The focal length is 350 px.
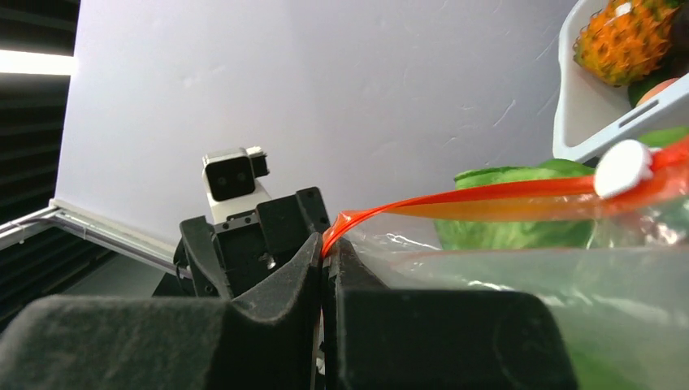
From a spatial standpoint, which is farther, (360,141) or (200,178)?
(200,178)

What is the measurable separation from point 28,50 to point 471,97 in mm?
2375

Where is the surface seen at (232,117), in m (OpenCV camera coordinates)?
(-0.221, -0.160, 0.692)

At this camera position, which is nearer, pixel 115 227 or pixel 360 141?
pixel 360 141

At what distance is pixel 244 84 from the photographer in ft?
2.199

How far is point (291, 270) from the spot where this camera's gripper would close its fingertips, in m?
0.046

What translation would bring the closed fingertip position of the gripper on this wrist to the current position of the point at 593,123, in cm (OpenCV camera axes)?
(32.7, -11.4, 29.7)

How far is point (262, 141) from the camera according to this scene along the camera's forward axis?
70.2 cm

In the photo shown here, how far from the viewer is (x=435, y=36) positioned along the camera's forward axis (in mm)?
612

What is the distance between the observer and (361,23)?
61.6 cm

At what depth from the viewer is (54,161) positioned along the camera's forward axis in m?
2.308

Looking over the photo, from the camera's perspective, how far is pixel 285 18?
0.626 metres

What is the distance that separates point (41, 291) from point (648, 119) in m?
3.670

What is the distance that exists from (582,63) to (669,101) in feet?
0.634

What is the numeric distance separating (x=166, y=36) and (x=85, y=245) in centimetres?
316.6

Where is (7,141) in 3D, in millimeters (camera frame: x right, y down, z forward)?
(-1873, -316, 1937)

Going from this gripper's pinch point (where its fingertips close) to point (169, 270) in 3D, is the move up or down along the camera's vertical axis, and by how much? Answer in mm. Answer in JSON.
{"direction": "down", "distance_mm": 142}

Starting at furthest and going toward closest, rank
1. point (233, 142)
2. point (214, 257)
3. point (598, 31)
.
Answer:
point (233, 142) → point (598, 31) → point (214, 257)

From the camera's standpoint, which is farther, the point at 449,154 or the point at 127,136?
the point at 127,136

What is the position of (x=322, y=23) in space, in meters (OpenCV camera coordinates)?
(-0.039, -0.311, 0.622)

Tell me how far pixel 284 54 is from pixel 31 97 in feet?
7.041

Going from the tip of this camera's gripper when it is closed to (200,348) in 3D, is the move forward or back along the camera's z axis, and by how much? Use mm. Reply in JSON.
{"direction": "back", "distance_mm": 114}

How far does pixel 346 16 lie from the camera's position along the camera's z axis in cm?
61.5

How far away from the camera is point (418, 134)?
669mm

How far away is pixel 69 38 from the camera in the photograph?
2054 millimetres

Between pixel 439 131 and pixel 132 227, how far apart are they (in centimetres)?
70.1

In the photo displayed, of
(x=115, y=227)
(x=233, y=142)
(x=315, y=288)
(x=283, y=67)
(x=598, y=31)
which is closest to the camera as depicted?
(x=315, y=288)
